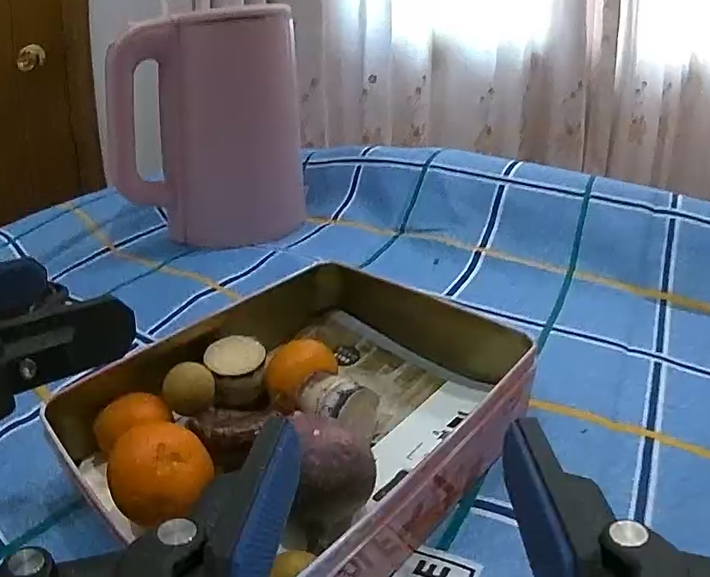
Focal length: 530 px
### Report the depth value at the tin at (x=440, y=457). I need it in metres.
0.187 m

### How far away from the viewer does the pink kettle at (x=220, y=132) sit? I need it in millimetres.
427 mm

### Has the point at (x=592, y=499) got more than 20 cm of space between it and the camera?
no

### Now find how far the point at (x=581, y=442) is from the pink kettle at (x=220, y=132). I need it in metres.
0.362 m

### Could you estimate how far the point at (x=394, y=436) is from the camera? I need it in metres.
0.253 m

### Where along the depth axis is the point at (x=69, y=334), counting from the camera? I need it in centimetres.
12.1 cm

